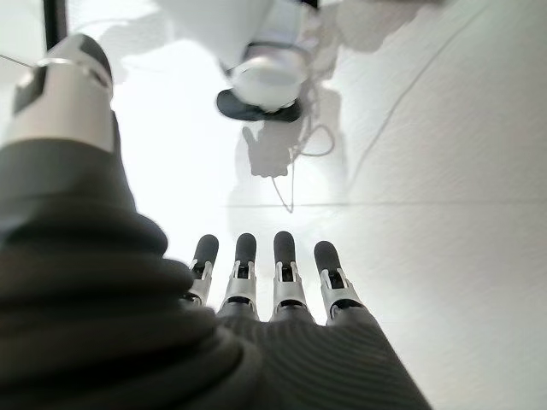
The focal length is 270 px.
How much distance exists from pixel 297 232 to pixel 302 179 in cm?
12.1

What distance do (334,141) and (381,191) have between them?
0.491ft

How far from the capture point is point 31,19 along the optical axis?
53.8 centimetres

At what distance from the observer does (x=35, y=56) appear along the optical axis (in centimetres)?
54.5

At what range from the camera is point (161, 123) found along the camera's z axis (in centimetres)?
60.5

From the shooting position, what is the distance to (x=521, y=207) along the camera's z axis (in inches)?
22.73

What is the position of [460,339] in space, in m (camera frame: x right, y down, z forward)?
(0.446, 0.331, 0.605)

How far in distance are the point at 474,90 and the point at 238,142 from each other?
494 mm

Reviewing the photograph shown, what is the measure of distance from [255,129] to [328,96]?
16.8cm

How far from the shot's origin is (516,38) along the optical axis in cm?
55.5

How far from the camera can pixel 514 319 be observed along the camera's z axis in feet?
1.951

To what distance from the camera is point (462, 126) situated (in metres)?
0.573

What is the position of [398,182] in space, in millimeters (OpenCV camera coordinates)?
(307, -12, 588)

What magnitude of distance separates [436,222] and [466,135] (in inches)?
7.46

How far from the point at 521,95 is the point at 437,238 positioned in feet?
1.090

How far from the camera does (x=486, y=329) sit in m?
0.600

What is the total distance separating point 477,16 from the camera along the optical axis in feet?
1.828

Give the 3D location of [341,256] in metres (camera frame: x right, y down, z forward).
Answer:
(0.192, 0.154, 0.607)
